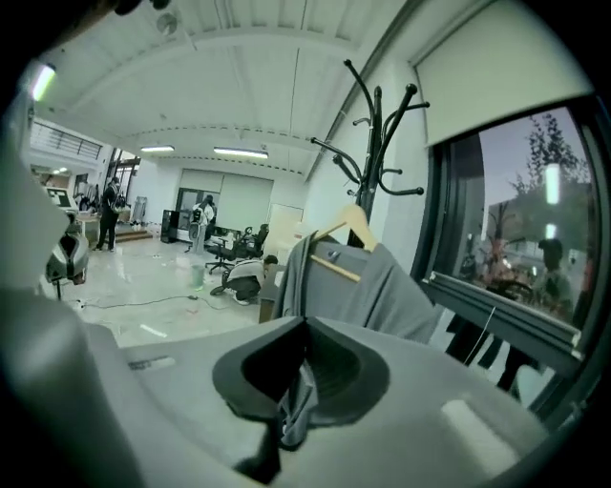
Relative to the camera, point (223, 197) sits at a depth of 401.9 centimeters.
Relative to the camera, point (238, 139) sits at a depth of 237.4 centimeters.
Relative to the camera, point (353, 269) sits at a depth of 27.8 centimeters.
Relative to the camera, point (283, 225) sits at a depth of 378.5 centimeters.
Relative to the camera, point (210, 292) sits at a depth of 190.1 centimeters.
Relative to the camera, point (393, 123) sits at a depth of 21.7 centimeters.
